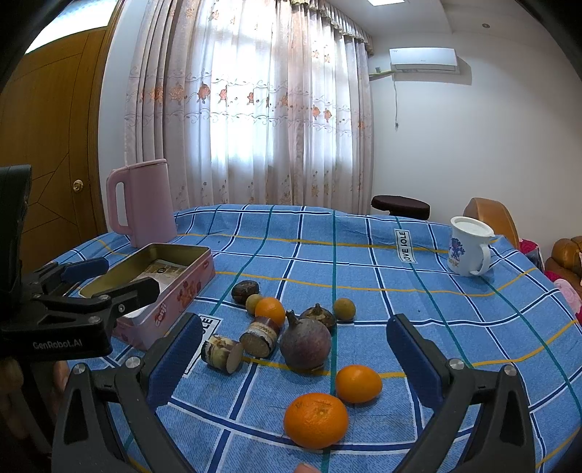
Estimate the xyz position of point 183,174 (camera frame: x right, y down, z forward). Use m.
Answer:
(-0.585, -0.405, 1.035)

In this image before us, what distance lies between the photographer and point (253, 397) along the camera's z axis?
0.530ft

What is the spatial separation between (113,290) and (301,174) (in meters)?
1.651

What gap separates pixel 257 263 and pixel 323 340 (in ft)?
0.793

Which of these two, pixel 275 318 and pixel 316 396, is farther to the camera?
pixel 275 318

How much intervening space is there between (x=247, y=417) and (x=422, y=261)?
0.416 meters

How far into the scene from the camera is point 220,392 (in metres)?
0.164

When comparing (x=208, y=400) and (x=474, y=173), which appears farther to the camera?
(x=474, y=173)

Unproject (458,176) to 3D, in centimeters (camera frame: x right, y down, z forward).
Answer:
(175.2, -78.5, 179.1)

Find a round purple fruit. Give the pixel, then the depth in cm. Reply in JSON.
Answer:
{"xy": [306, 346], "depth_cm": 18.1}

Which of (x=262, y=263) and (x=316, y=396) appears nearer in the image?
(x=316, y=396)

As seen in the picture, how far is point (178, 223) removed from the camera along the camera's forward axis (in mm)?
591

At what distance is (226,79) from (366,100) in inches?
65.58

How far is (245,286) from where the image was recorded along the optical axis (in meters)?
0.294

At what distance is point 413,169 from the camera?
6.949 feet

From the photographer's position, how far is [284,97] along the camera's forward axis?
1277mm

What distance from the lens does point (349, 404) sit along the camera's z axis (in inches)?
6.05

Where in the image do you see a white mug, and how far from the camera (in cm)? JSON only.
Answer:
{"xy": [467, 246], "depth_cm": 32.1}

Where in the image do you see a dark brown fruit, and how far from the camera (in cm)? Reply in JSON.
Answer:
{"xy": [246, 291], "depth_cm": 28.5}

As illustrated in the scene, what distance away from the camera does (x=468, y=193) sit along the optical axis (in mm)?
1765
